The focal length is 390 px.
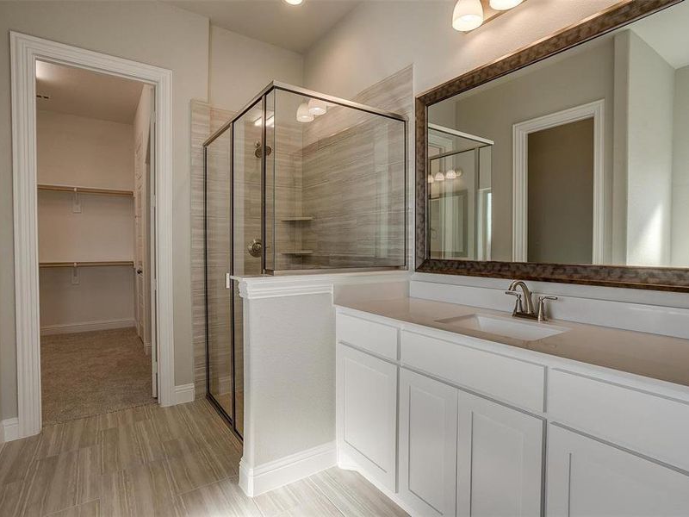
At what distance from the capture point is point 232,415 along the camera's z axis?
241cm

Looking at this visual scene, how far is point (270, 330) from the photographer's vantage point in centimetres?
179

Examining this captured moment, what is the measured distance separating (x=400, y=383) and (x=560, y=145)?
1158 millimetres

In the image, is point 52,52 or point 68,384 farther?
point 68,384

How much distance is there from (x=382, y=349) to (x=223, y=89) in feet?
8.15

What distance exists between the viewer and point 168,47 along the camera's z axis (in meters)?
2.75

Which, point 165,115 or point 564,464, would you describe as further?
point 165,115

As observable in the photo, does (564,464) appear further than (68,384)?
No

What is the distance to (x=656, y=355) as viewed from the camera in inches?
39.2

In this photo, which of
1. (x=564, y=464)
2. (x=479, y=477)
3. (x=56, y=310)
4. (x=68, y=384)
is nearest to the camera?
(x=564, y=464)

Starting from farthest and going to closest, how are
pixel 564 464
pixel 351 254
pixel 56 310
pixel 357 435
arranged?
pixel 56 310, pixel 351 254, pixel 357 435, pixel 564 464

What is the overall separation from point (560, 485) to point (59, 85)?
203 inches

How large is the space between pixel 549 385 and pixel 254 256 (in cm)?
149

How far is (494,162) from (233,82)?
7.45 feet

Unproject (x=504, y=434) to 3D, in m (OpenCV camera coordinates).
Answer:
(0.49, 0.53, 1.16)

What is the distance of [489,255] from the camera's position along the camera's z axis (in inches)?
71.5

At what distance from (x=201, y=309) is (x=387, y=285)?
154 cm

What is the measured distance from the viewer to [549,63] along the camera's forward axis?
1.56 metres

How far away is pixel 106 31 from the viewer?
2.55m

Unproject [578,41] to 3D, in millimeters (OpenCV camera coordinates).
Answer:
(891, -824, 1441)

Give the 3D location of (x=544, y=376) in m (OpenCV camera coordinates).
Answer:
(0.56, 0.33, 1.06)

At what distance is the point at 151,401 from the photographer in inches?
113

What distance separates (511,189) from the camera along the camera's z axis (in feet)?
5.67
